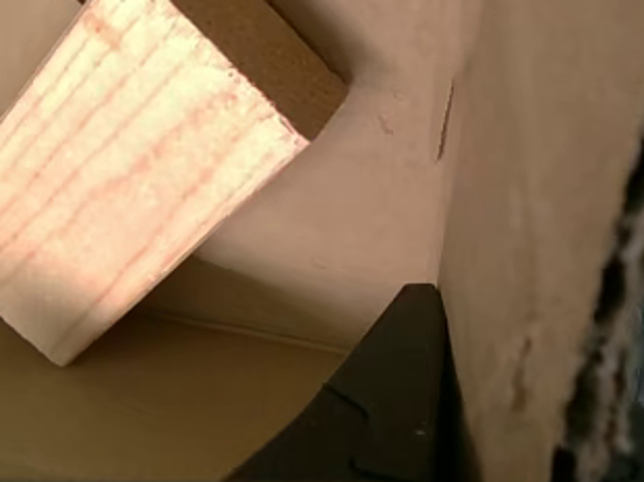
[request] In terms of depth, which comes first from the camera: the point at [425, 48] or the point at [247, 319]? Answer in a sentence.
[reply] Of the two, the point at [425, 48] and the point at [247, 319], the one nearest the camera is the point at [425, 48].
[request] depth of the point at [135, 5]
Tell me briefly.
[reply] The camera depth at the point at [135, 5] is 185 millimetres.
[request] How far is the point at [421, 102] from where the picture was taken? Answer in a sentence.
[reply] Seen from the camera, the point at [421, 102] lies at a depth of 221 millimetres.
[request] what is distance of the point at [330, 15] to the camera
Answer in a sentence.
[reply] Seen from the camera, the point at [330, 15] lies at a depth of 215 millimetres.
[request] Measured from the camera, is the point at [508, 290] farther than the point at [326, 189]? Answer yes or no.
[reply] no
